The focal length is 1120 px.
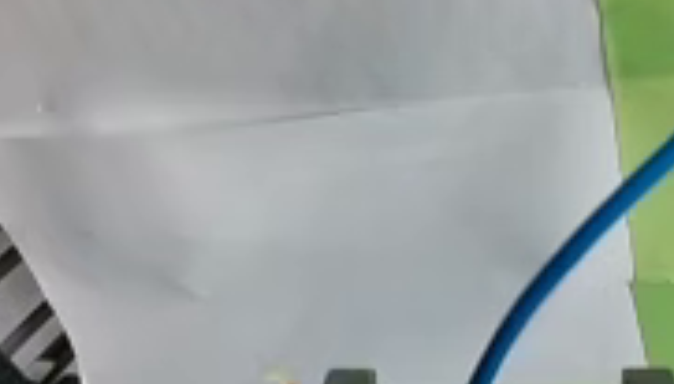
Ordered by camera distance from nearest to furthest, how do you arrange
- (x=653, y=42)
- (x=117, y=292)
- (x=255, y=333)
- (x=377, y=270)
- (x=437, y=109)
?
(x=653, y=42) < (x=437, y=109) < (x=377, y=270) < (x=255, y=333) < (x=117, y=292)

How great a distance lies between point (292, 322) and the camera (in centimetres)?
41.8

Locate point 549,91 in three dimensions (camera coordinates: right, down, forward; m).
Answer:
(0.060, -0.029, 0.316)

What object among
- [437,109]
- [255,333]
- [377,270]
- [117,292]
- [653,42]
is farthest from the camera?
[117,292]

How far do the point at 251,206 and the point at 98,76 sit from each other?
6.7cm

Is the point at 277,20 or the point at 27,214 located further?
the point at 27,214

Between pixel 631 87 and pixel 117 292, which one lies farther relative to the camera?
pixel 117 292

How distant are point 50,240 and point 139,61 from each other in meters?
0.112

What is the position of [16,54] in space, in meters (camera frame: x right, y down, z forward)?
(-0.110, -0.047, 0.413)

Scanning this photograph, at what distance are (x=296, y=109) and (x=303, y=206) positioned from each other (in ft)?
0.121

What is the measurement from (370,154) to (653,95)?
3.75 inches

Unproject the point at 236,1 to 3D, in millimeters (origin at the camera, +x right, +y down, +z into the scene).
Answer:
(-30, -57, 355)

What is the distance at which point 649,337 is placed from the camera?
0.347 m

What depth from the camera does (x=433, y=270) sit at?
1.216 ft

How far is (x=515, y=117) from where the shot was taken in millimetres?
325

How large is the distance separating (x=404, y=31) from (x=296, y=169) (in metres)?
0.071

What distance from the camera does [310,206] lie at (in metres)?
0.384

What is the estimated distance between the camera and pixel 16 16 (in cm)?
40.2

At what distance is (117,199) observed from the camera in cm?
43.3

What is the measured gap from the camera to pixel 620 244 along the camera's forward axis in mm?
332

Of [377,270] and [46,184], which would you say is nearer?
[377,270]

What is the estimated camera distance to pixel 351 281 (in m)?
0.391

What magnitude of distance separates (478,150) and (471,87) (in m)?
0.021
